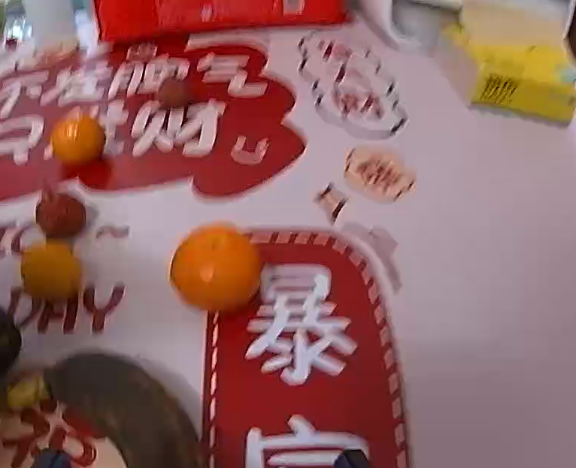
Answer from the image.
Prompt: please estimate depth for the spot at column 173, row 216
Response: 28.4 cm

Prompt: Which of the two, the spot at column 217, row 257 or the spot at column 204, row 178, is further from the camera?
Response: the spot at column 204, row 178

Prompt: Work out how far the spot at column 11, row 225 is from the camera's viewpoint.
Response: 27.3 cm

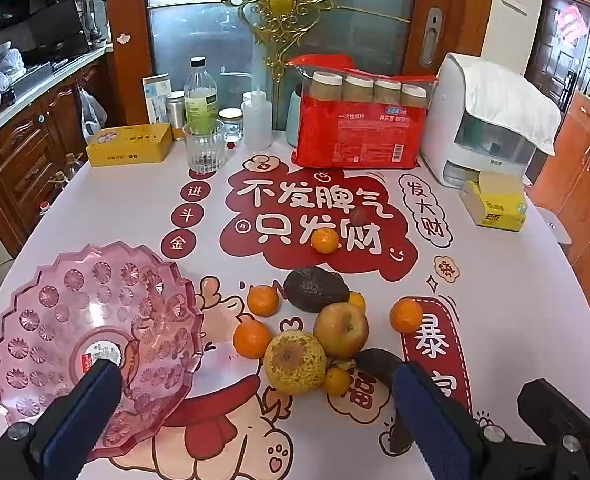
Prompt: please estimate depth for the spot at column 61, row 361
Response: 31.2 cm

Prompt: Which of the two, the spot at column 73, row 79 or the spot at column 158, row 395, is further from the camera?
Response: the spot at column 73, row 79

Prompt: Work out how far the spot at column 16, row 114 is from the camera's viewpoint.
Response: 98.5 cm

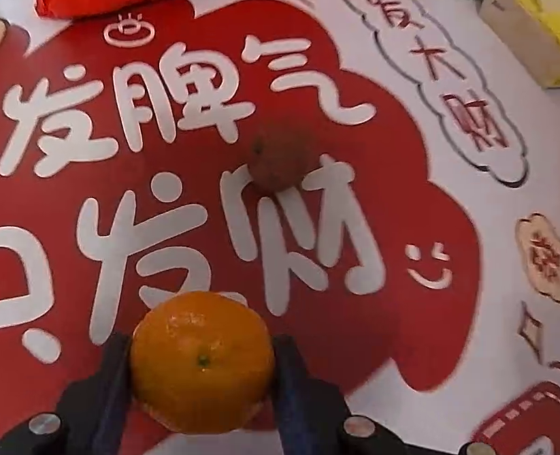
Prompt: please estimate depth for the spot at column 170, row 420
Response: 9.9 cm

Prompt: Which of the two, the spot at column 443, row 30 or the spot at column 412, row 330, is further from the camera?
Response: the spot at column 443, row 30

Prompt: Work out how far the spot at column 71, row 130 is from the camera's viewpoint.
Response: 19.9 cm

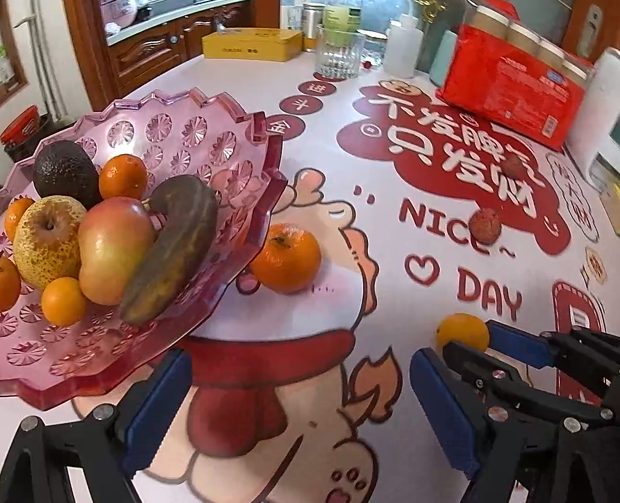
Prompt: please estimate depth for the spot at column 536, row 198
Response: 30.6 cm

Prompt: Which of the two, the spot at column 157, row 314 or the spot at column 405, row 367, is further from the camera?
Response: the spot at column 405, row 367

Prompt: Work out how far the spot at column 226, row 26 is from the camera's viewpoint.
Response: 145.9 cm

